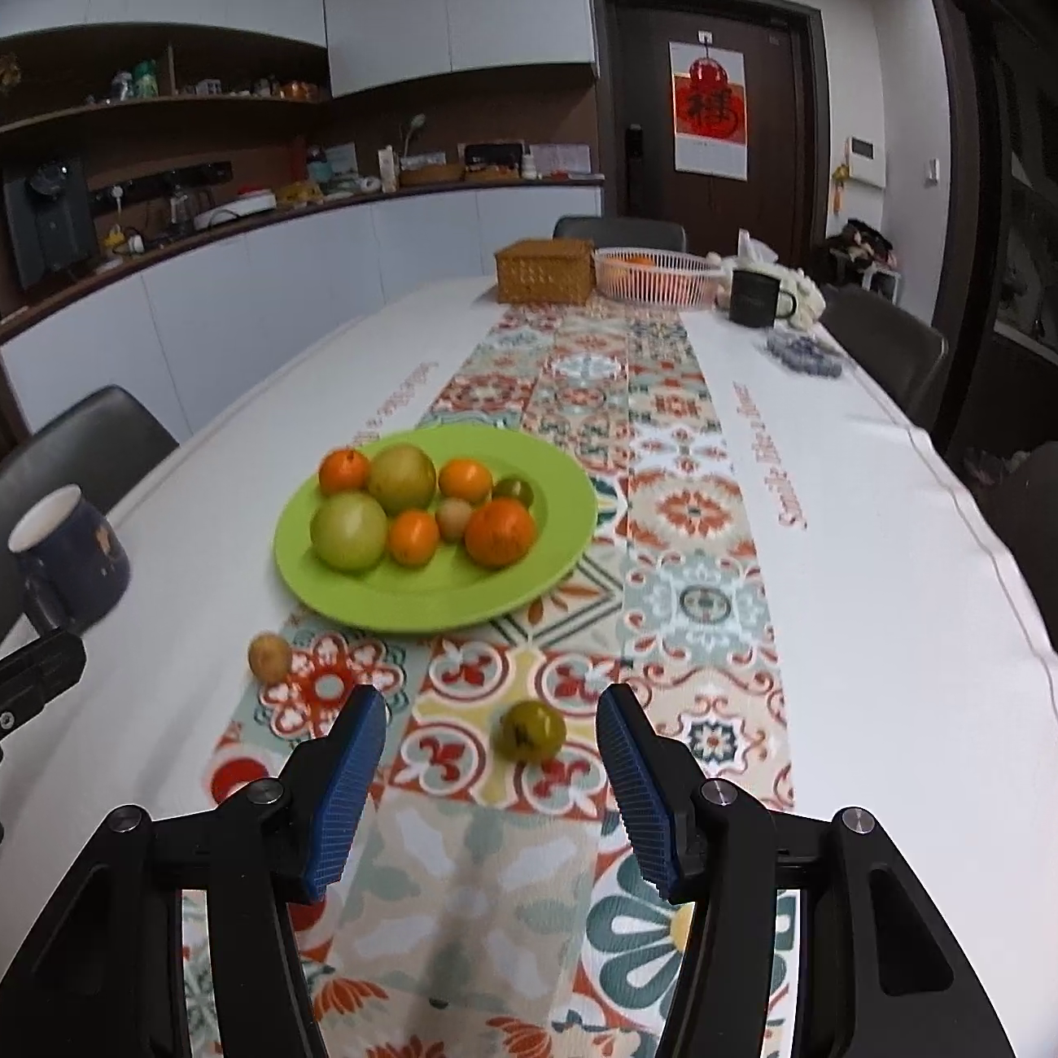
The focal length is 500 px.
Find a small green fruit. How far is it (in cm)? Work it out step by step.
Pixel: (531, 730)
Edge pixels: (500, 731), (566, 731)
Size in pixels = 566 - 500 = 66 px
Actual size: about 2.9 cm
Distance from the camera = focal length * actual size / size in pixels = 500 * 2.9 / 66 = 22.0 cm
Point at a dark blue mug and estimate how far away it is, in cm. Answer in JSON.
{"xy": [69, 558], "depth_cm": 26.6}
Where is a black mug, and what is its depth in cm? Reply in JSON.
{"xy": [756, 296], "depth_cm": 66.1}
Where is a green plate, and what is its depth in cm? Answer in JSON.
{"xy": [549, 561], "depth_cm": 29.0}
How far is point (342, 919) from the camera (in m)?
0.17
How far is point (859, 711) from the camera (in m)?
0.21
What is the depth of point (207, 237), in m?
0.92
